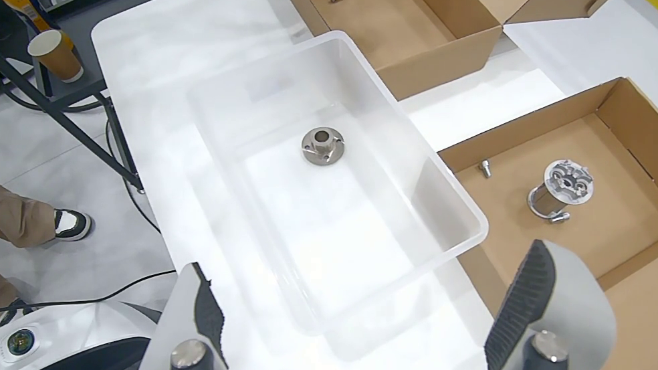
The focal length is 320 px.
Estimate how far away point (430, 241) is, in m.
0.387
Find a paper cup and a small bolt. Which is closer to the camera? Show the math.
Paper cup: at (59, 54), depth ~ 62.0 cm
Small bolt: at (486, 166), depth ~ 42.0 cm
Compare the depths: 42.0 < 62.0
Closer: small bolt
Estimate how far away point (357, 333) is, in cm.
34.8
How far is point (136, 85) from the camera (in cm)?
44.4
